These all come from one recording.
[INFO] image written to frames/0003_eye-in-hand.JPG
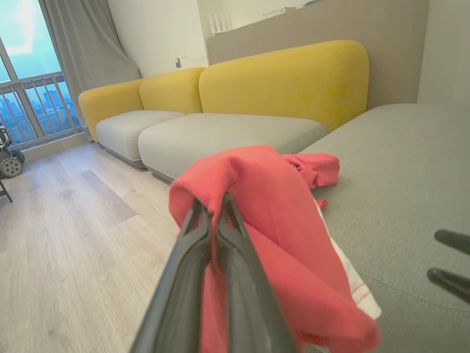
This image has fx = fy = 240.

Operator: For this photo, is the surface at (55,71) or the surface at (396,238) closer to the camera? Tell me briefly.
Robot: Going with the surface at (396,238).
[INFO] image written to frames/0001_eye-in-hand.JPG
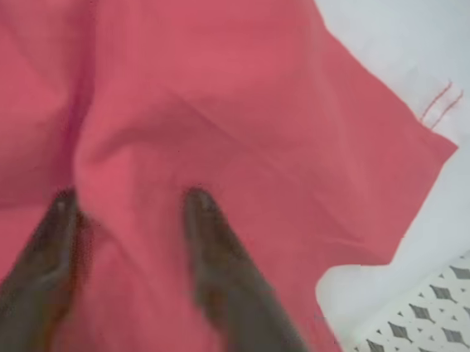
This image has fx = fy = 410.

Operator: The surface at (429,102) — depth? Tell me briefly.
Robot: Approximately 0.17 meters.
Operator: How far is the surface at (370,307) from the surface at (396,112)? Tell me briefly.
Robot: Approximately 0.09 meters.
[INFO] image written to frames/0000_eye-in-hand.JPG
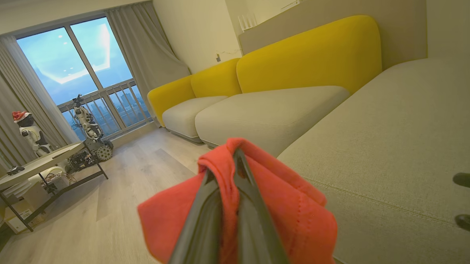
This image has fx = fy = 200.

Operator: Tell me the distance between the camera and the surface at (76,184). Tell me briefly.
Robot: Maybe 1.89 meters.
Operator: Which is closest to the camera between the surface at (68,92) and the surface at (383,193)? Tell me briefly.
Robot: Going with the surface at (383,193).
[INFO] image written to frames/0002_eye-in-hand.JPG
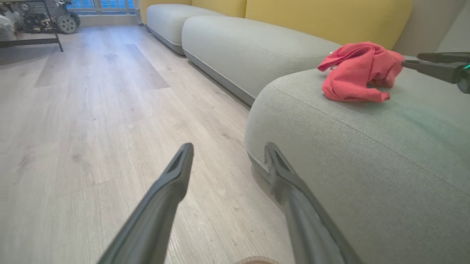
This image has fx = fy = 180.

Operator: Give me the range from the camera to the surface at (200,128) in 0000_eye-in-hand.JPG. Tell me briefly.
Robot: Around 1.75 meters.
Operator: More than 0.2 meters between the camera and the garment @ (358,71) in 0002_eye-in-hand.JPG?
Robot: Yes.
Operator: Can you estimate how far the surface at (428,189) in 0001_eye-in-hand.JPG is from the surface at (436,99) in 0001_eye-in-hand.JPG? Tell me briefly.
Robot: Roughly 0.03 meters.
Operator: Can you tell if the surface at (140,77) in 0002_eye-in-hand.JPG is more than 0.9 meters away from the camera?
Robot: Yes.
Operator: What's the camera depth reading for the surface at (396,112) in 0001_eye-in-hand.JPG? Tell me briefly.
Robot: The depth is 0.15 meters.
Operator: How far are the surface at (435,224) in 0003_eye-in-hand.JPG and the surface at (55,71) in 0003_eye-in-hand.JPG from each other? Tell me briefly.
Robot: About 4.03 meters.
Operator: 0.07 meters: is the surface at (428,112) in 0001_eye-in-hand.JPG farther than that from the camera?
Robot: Yes.
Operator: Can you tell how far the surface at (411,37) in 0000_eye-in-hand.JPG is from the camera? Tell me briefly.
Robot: Approximately 1.02 meters.
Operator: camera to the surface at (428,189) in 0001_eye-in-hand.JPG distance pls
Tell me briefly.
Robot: 0.17 meters, roughly.
